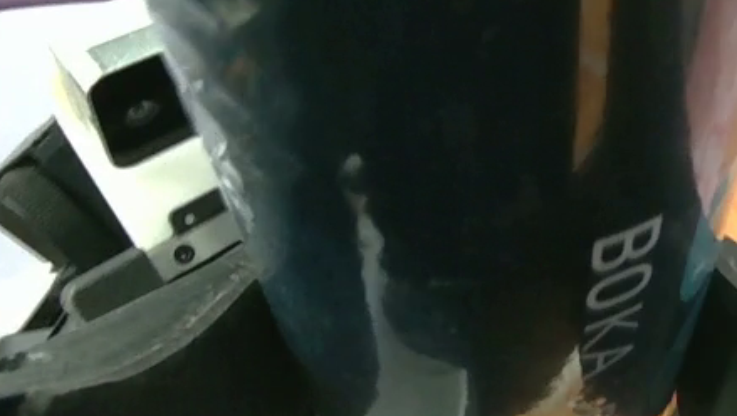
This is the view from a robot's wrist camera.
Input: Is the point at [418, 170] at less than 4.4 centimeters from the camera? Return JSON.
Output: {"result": false}
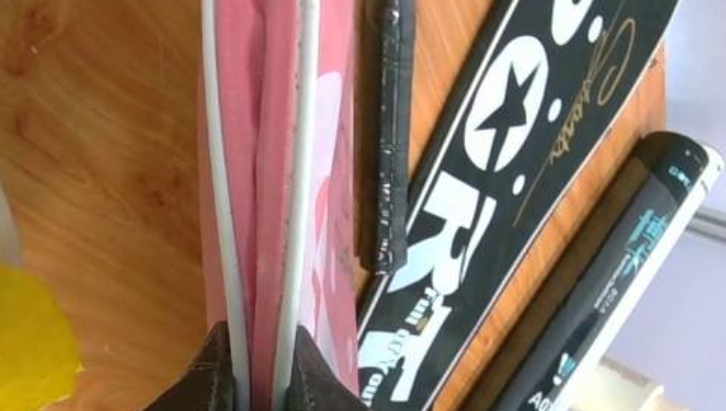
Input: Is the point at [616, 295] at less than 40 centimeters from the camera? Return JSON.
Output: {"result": false}
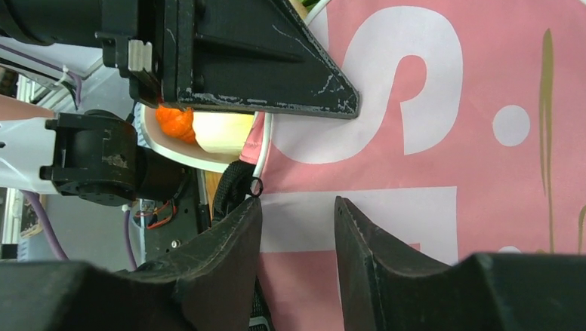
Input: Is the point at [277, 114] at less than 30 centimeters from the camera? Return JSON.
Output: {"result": true}
